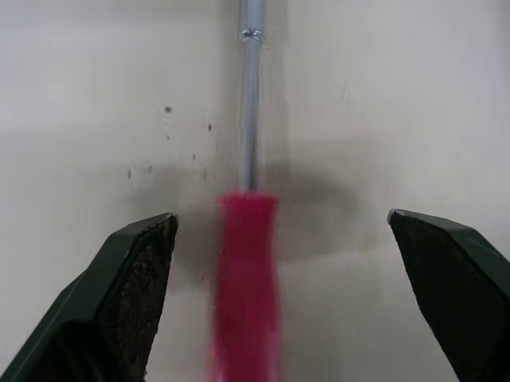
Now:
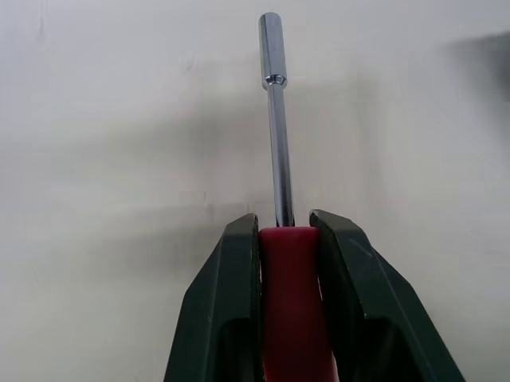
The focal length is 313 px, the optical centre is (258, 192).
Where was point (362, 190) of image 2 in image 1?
[354, 100]
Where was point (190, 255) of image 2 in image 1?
[156, 161]
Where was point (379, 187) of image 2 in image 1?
[373, 98]
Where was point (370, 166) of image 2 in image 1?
[367, 72]
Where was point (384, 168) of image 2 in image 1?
[382, 75]
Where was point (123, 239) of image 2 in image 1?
[74, 137]
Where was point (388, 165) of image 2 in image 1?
[386, 73]
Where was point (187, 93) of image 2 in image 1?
out of view
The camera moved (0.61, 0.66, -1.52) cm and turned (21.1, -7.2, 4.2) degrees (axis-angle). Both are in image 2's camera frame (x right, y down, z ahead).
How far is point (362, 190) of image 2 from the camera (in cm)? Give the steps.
Match in image 1: (354, 100)
Lens distortion: small
Corrected for the turn = (354, 100) rotated by (-21.1, 7.2, -4.2) degrees = (391, 208)
Parallax in x = 391 - 362 = 29 px
Pixels from centre = 391 - 258 = 133 px
Depth = (focal length * move right - pixels from centre * move ahead) / parallax = (313 * 0.61 - 133 * (-1.52)) / 29 = (190.93 - (-202.16)) / 29 = 393.09 / 29 = 13.6 cm
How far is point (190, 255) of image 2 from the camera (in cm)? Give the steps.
Match in image 1: (156, 161)
Lens distortion: small
Corrected for the turn = (156, 161) rotated by (-21.1, 7.2, -4.2) degrees = (198, 284)
Parallax in y = 284 - 255 = 29 px
Pixels from centre = 284 - 192 = 92 px
Depth = (focal length * move down - pixels from centre * move ahead) / parallax = (313 * 0.66 - 92 * (-1.52)) / 29 = (206.58 - (-139.84)) / 29 = 346.42 / 29 = 11.9 cm
